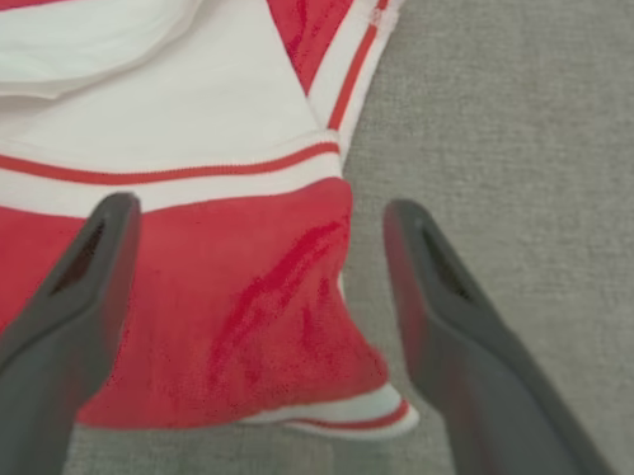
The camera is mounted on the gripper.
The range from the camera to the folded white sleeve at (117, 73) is eighteen centimetres.
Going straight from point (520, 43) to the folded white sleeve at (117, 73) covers thirteen centimetres.
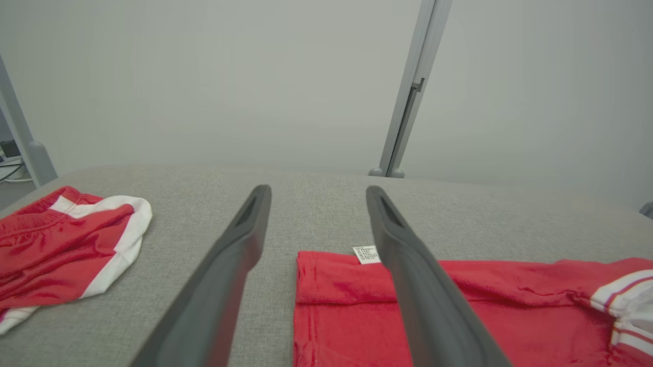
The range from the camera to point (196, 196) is thirty-two centimetres.
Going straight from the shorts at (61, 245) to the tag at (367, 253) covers twenty-seven centimetres.
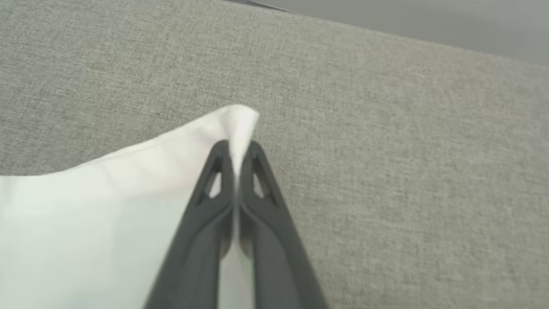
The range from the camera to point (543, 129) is eighteen centimetres.
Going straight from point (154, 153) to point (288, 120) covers six centimetres.
